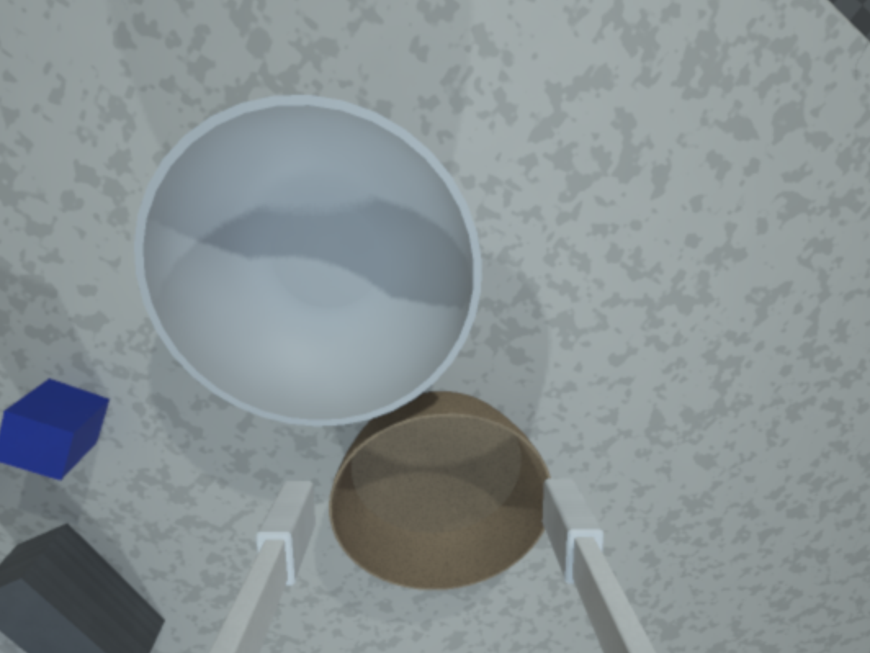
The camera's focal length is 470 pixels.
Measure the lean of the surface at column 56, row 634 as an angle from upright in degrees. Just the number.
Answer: 90
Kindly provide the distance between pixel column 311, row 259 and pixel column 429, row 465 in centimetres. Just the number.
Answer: 12.9
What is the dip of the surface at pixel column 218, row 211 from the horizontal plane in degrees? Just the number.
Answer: 44
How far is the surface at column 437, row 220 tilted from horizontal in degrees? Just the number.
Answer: 54
